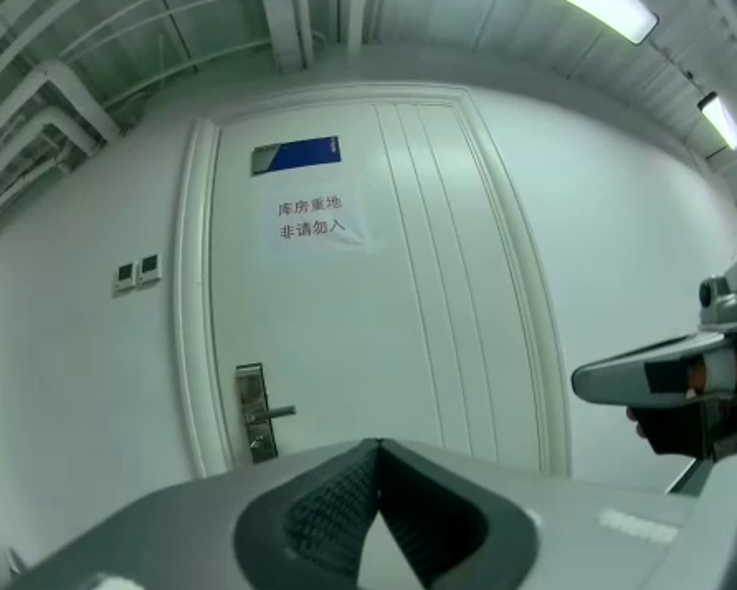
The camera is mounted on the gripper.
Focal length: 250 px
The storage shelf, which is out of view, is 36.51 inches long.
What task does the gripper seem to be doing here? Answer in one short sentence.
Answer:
It seems to be approaching a closed door, perhaps to open it.
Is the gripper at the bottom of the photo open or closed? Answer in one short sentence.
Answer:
The gripper looks closed, with its fingertips together.
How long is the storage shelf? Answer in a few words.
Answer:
36.51 inches
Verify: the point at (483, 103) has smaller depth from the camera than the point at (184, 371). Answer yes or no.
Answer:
No.
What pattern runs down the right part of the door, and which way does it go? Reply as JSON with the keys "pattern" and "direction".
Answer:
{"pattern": "thin parallel lines", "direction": "vertical"}
